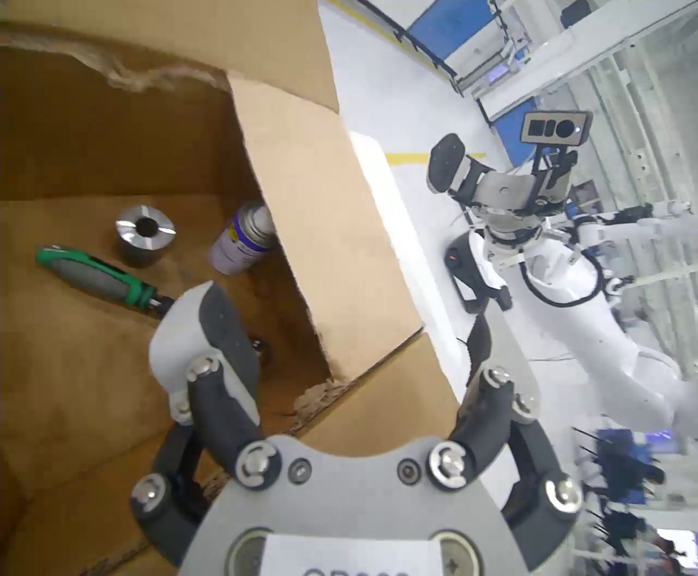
Of point (311, 78) and the screwdriver at (95, 277), the more distant from the viewpoint is point (311, 78).
Looking at the box at (306, 180) and point (363, 145), the camera sits closer to the box at (306, 180).
The actual distance between point (545, 275) and the box at (306, 180) is close to 0.358 m.
The estimated depth of point (155, 432) from the camera is 0.209 m.
Of point (545, 275) and point (182, 89), the camera is closer to point (182, 89).
In this image, the depth of point (336, 403) is roughly 0.165 m.
